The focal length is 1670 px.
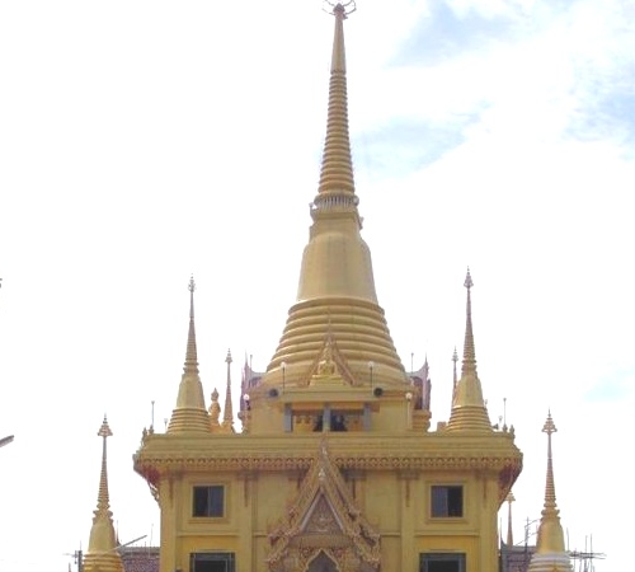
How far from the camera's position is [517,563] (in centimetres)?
7160

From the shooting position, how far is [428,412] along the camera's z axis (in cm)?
6334

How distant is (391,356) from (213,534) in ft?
35.8

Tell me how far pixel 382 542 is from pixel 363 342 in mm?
9509

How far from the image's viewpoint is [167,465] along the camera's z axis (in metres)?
54.8

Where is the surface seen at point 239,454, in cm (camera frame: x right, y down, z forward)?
(-255, 549, 5443)

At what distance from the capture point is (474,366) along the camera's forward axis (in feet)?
196

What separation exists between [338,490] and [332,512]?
0.74 m

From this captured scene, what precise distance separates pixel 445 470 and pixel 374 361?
7.27 metres

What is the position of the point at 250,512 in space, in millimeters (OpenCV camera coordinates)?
(-2186, 7432, 54630)

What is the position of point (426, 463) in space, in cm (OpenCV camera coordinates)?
(352, 575, 5400)

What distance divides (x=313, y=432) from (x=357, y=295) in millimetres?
8800

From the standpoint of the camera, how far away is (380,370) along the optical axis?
197 ft

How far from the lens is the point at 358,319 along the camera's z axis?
62.0 metres

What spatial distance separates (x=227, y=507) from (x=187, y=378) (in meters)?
6.23

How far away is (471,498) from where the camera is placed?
54196 millimetres

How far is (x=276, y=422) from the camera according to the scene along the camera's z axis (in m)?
58.2

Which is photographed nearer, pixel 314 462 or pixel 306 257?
pixel 314 462

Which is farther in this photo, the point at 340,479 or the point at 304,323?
the point at 304,323

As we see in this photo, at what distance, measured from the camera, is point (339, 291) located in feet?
206
